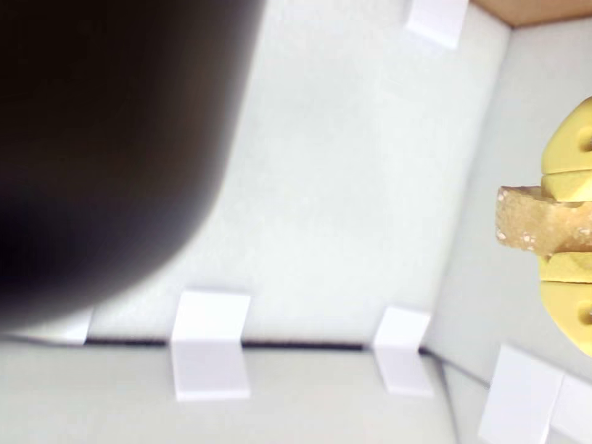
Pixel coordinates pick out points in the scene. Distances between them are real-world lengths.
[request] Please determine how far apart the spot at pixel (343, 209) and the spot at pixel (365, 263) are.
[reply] About 80 mm, straight-line.
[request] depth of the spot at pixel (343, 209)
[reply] 510 mm or so.
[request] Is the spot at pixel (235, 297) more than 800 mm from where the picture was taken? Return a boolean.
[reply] False
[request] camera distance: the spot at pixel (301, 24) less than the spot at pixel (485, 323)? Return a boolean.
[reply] True
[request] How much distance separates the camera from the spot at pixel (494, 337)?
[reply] That's 544 mm.
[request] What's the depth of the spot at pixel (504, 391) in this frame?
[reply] I'd estimate 523 mm.
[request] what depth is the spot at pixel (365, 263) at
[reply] Approximately 549 mm.
